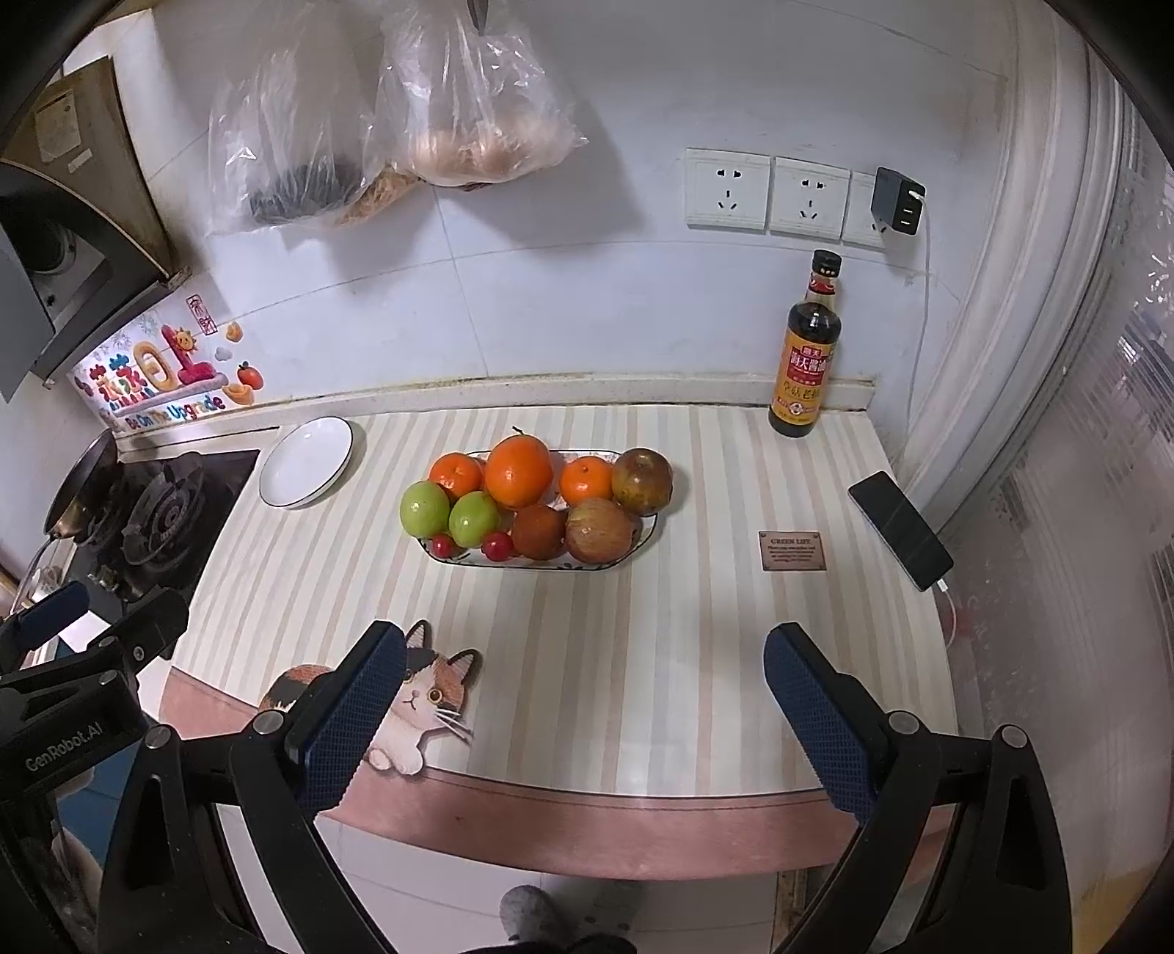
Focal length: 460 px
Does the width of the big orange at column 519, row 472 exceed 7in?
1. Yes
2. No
2

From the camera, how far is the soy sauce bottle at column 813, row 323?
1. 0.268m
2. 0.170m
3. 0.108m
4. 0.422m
4

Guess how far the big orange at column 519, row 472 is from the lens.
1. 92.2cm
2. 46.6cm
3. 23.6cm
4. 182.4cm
2

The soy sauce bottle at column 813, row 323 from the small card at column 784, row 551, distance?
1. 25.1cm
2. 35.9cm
1

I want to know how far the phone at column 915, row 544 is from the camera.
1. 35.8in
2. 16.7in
2

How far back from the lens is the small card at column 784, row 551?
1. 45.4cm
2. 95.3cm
1

